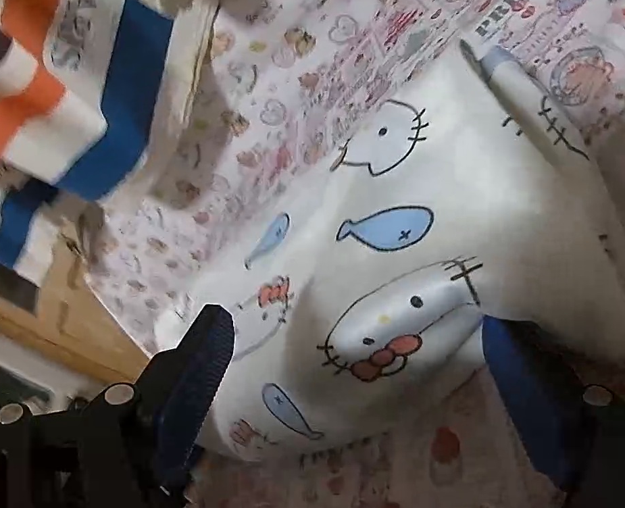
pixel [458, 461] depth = 11 centimetres
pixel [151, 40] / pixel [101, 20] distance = 6 centimetres
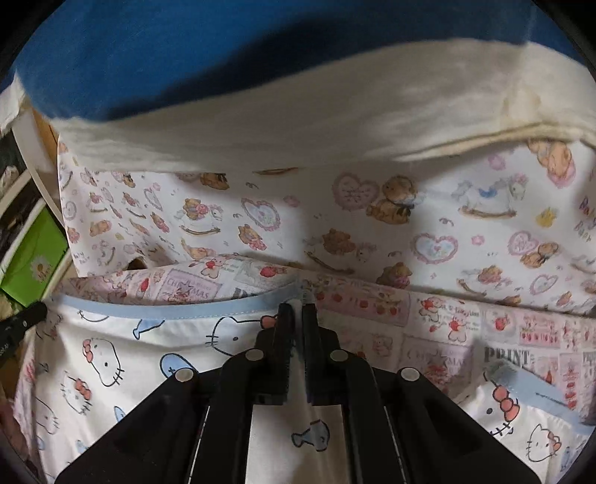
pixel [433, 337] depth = 11 centimetres
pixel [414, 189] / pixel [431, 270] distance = 7 centimetres
